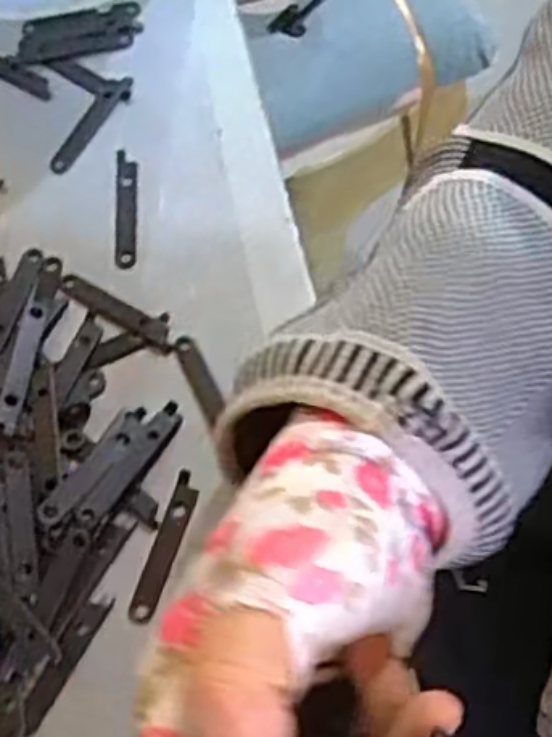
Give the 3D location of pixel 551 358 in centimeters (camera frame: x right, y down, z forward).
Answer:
(8.4, -0.3, 29.9)

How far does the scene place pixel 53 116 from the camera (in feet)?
1.38

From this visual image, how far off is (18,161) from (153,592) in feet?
0.64

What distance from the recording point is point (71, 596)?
31.2 centimetres

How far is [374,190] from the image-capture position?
889mm

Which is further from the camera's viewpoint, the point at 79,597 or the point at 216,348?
the point at 216,348

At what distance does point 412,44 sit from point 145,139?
0.44 meters

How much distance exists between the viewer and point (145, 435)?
1.112ft

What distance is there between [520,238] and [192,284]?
0.422ft

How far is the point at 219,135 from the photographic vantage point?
0.41 m

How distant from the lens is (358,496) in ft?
0.76

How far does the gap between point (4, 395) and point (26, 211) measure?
0.284ft

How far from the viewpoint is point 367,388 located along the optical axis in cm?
25.6

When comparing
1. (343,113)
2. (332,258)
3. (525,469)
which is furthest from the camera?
(332,258)

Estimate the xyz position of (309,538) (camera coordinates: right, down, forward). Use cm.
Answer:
(0.7, 3.8, 21.2)

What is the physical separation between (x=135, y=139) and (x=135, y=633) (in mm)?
206

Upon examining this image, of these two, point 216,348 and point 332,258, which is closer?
point 216,348

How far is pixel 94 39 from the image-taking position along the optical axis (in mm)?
439

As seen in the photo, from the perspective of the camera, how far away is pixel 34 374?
1.162 ft

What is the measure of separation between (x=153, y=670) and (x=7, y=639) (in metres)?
0.09

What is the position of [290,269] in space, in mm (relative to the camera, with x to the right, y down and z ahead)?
(5, -37, 373)

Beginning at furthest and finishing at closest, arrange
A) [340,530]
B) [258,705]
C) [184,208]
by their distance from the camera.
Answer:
[184,208] > [340,530] > [258,705]

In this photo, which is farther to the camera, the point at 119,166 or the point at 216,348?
the point at 119,166
